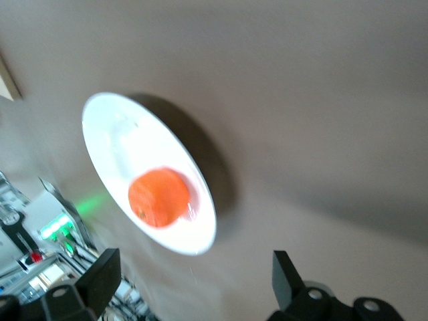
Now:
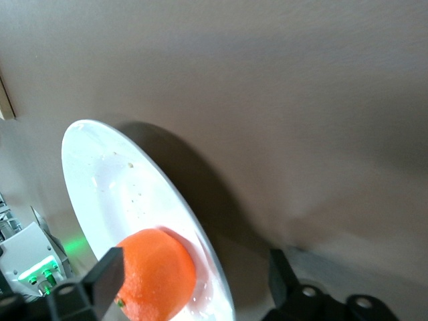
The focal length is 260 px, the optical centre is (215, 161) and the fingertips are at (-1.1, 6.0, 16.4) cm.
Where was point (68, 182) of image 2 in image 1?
[88, 144]
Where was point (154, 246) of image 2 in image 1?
[159, 176]
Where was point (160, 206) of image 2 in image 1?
[159, 150]
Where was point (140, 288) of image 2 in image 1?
[154, 202]
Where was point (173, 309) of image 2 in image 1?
[175, 214]
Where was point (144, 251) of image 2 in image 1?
[153, 180]
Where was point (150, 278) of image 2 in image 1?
[160, 195]
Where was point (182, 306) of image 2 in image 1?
[180, 213]
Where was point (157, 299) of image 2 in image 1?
[166, 208]
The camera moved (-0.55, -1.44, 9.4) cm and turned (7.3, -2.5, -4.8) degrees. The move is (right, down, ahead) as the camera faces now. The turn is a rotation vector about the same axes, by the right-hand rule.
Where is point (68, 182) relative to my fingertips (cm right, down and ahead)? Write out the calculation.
Same point in image 1: (88, 144)
Lens distortion: small
Without the rotation = (88, 144) rotated by (-7.3, 2.5, 4.8) degrees = (103, 167)
Disparity in x = 103 - 68 = 35 px
Pixels from centre = 103 - 215 = -112 px
Depth = (focal length · move right - pixels from centre · move ahead) / disparity = (260 · (-0.55) - (-112) · 9.4) / 35 = (-143 - (-1052.8)) / 35 = 909.8 / 35 = 26.0 cm
Right of the camera ≈ -14.9 cm
Down from the camera ≈ 2.1 cm
Offset = (right, down, depth) - fingertips = (-14.9, 2.1, 26.0) - (-1.1, 6.0, 16.4) = (-13.8, -3.9, 9.6) cm
Would the fingertips close on that exact spot? no
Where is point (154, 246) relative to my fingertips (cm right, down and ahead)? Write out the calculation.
Same point in image 1: (159, 176)
Lens distortion: small
Without the rotation = (159, 176) rotated by (-7.3, 2.5, 4.8) degrees = (168, 205)
Disparity in y = 205 - 246 = -41 px
Pixels from centre = 205 - 161 = 44 px
Depth = (focal length · move down - pixels from centre · move ahead) / disparity = (260 · (-1.44) - 44 · 9.4) / (-41) = (-374.4 - 413.6) / (-41) = -788 / (-41) = 19.2 cm
Right of the camera = (x - centre x) · depth / focal length = (154 - 215) · 19.2 / 260 = -4.5 cm
Down from the camera = (y - centre y) · depth / focal length = (246 - 161) · 19.2 / 260 = 6.3 cm
Offset = (right, down, depth) - fingertips = (-4.5, 6.3, 19.2) - (-1.1, 6.0, 16.4) = (-3.4, 0.3, 2.8) cm
Would the fingertips close on that exact spot? no
